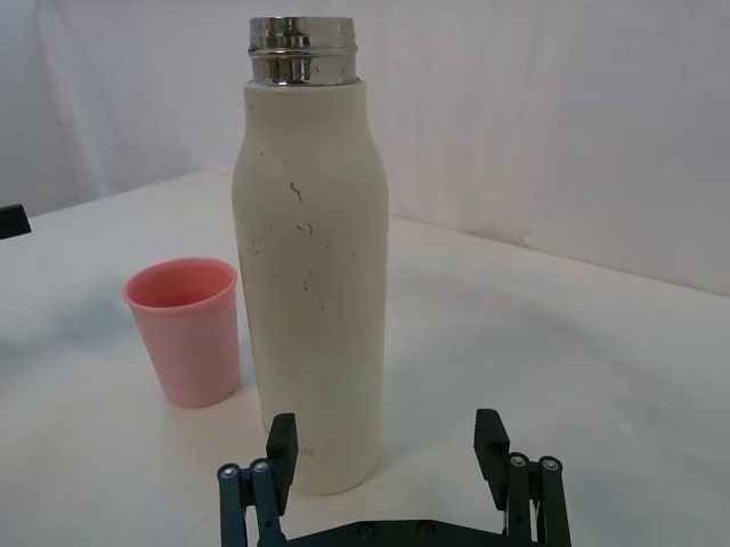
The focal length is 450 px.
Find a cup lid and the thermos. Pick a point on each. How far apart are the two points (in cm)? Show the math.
Cup lid: at (185, 329), depth ≈ 26.2 cm
Thermos: at (309, 275), depth ≈ 18.1 cm
Gap in the image plane ≈ 8.9 cm
Depth gap = 26.2 - 18.1 = 8.1 cm
Total distance = √(gap in the image plane² + depth gap²) = √(8.9² + 8.1²) = 12.0 cm
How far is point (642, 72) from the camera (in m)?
0.391
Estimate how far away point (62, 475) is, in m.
0.250
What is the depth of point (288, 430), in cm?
15.8
